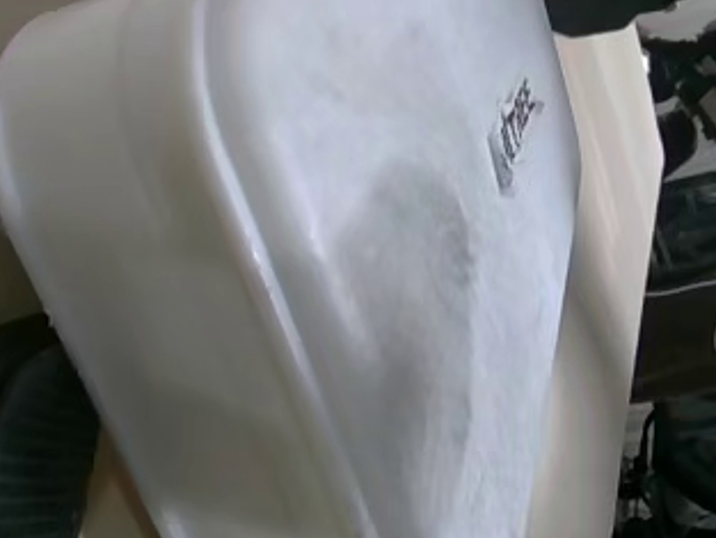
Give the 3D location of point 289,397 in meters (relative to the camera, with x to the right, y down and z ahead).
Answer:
(-0.006, 0.010, 0.073)

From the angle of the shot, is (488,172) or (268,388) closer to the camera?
(268,388)

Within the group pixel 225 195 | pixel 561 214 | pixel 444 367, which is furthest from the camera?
pixel 561 214

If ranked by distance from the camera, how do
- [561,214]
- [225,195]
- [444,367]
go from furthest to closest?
[561,214] > [444,367] > [225,195]

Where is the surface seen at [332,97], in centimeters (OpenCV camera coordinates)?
(-0.2, -1.6, 8.2)

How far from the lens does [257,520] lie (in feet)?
0.266

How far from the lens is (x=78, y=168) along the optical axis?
72 mm

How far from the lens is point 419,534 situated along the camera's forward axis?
0.082m

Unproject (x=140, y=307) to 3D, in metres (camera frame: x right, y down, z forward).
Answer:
(-0.018, 0.003, 0.075)

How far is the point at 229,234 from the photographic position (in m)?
0.070

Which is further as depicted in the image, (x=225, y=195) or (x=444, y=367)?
(x=444, y=367)

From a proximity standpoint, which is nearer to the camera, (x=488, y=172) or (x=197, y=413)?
(x=197, y=413)

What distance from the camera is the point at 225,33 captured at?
0.069m

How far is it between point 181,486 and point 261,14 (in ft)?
0.139

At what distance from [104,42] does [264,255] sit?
21 mm

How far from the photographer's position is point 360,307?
7.8cm

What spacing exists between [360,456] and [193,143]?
0.096 ft

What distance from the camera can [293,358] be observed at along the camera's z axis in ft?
0.237

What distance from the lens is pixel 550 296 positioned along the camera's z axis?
148 mm

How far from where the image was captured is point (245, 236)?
7.0 cm

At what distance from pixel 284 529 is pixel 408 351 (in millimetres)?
20
